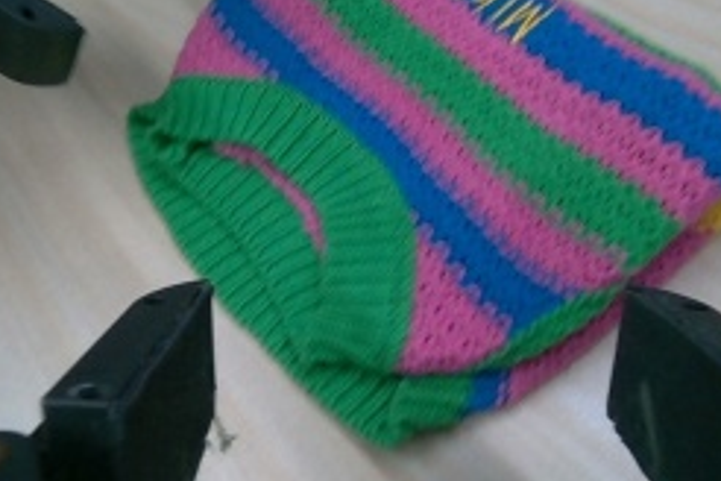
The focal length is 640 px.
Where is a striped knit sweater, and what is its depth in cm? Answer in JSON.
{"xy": [435, 159], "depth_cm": 17.2}
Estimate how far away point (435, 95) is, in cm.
18.2
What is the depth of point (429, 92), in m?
0.18
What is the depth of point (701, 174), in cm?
14.4
